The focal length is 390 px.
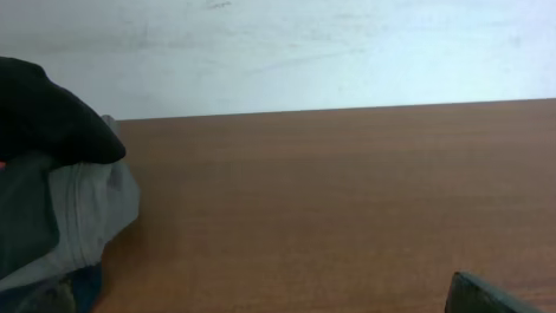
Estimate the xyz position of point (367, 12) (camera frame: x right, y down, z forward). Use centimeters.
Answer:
(13.1, -21.2, 56.7)

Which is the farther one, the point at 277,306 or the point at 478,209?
the point at 478,209

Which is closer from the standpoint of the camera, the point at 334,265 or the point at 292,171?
the point at 334,265

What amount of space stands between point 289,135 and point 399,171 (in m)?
0.167

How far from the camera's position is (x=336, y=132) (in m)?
0.561

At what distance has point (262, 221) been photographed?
392 mm

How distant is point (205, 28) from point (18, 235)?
412mm

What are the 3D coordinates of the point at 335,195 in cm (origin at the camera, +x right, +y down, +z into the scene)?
(6.3, 4.3, 42.9)

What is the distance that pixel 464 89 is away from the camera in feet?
2.078

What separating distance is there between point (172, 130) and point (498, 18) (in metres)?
0.520

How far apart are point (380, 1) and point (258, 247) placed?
0.406 meters

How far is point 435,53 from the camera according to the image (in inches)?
23.72

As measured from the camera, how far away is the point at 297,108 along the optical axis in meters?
0.635

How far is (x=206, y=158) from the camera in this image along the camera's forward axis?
1.658 feet

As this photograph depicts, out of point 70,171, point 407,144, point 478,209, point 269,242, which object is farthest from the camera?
point 407,144

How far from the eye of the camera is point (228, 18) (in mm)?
561

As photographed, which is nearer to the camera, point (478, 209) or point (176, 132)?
point (478, 209)

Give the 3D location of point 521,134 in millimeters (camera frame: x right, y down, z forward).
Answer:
(339, -31, 545)

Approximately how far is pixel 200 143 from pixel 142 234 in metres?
0.196

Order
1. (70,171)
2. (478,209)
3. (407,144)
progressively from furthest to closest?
(407,144) → (478,209) → (70,171)

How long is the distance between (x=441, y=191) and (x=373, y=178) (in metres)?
0.075

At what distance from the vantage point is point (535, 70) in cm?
62.5

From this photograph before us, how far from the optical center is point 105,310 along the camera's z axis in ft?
0.977
